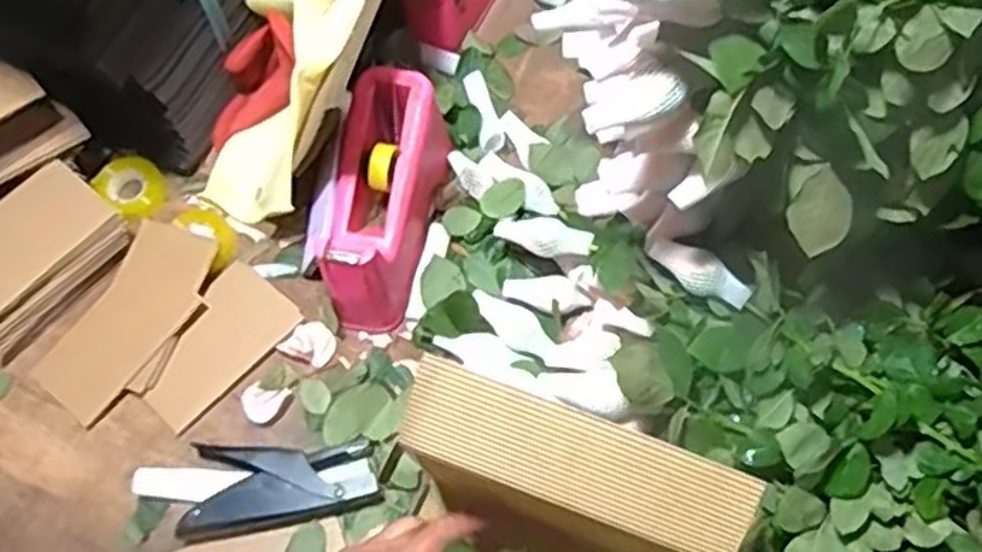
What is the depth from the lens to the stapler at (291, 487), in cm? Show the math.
Opposite edges: (199, 502), (380, 500)
Actual size across the line of sight ≈ 14.2 cm
Size in pixels = sqrt((380 - 199)^2 + (502 - 500)^2) = 181 px
Focal length ≈ 820 px
Depth = focal length * actual size / size in pixels = 820 * 14.2 / 181 = 64.3 cm
